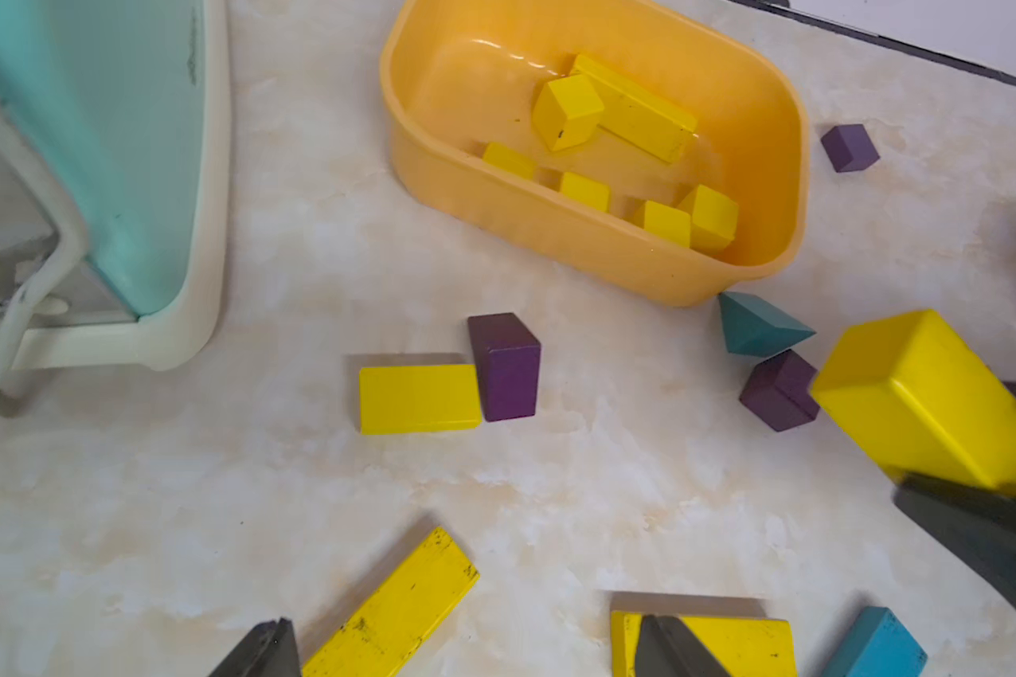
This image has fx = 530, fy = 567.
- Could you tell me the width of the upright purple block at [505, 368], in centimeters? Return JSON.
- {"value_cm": 3.4}
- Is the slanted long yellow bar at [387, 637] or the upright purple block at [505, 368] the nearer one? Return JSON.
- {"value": "slanted long yellow bar"}
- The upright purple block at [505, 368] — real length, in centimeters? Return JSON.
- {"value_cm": 5.4}
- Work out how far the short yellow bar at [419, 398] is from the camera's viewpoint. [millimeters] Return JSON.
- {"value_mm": 268}
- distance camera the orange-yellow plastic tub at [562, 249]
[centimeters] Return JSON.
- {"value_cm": 30.5}
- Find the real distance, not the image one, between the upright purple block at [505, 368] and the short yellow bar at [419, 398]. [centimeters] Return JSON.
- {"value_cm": 4.6}
